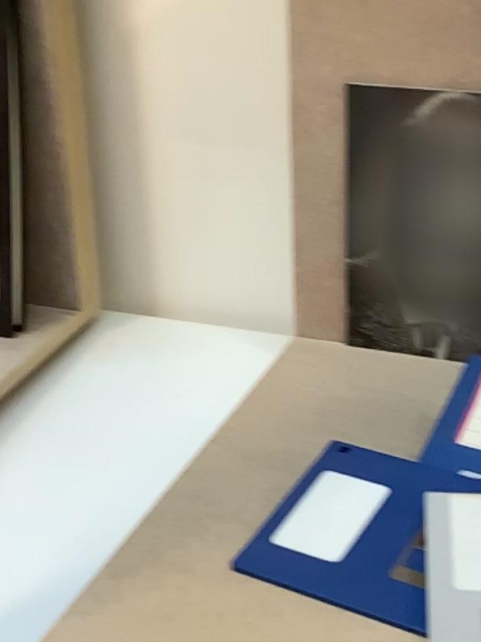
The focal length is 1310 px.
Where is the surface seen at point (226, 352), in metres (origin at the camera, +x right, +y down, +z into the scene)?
(-0.01, 0.02, 0.76)

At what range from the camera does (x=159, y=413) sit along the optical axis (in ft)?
2.33

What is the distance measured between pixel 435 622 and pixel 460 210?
25 centimetres

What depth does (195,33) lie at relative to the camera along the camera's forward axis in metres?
0.73

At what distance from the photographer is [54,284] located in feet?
2.53

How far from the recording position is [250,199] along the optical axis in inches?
30.6

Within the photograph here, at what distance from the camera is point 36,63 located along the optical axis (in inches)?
28.5

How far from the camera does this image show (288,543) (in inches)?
21.5

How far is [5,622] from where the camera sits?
22.5 inches

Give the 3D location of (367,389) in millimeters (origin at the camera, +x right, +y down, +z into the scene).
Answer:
(66, 36, 681)

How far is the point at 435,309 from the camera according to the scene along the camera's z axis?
69cm

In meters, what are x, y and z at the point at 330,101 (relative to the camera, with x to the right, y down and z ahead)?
(0.05, -0.11, 0.67)

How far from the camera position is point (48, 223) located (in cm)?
76
